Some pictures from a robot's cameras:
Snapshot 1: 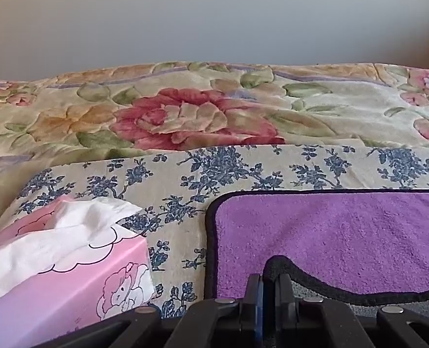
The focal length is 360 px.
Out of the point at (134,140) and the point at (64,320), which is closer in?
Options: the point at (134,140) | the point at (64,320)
the point at (64,320)
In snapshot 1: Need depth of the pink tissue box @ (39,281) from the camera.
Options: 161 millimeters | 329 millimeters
161 millimeters
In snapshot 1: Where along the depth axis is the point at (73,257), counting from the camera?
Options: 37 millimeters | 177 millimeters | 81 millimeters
177 millimeters
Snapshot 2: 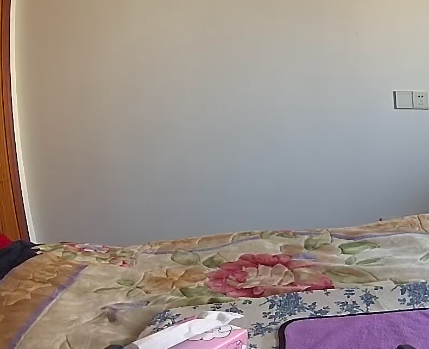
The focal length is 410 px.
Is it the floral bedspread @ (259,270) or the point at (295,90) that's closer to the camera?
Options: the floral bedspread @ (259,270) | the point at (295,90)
the floral bedspread @ (259,270)
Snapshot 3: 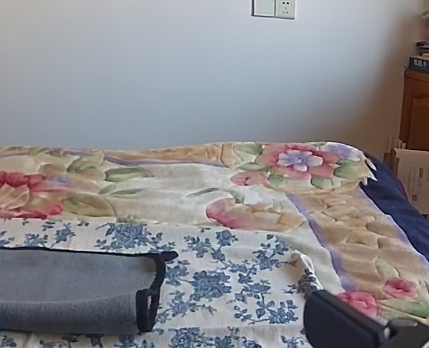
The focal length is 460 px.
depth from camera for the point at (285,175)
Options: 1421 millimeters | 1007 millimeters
1007 millimeters
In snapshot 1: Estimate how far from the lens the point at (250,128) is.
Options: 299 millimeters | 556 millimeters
556 millimeters
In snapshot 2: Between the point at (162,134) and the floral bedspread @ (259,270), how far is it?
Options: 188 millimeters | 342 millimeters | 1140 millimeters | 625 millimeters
1140 millimeters
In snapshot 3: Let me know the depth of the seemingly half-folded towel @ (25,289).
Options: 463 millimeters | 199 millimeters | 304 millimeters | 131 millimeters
463 millimeters
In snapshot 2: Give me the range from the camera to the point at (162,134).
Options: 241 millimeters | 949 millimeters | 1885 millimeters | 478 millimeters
1885 millimeters
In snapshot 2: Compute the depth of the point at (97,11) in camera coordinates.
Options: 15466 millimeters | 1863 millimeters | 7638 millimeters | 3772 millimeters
1863 millimeters
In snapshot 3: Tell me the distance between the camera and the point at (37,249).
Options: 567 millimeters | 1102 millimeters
567 millimeters
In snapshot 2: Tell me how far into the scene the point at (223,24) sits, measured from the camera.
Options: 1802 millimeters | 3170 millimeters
1802 millimeters
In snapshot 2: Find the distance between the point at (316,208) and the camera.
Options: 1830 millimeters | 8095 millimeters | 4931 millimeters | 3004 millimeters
1830 millimeters
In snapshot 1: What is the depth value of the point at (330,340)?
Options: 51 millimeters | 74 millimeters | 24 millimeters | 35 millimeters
74 millimeters
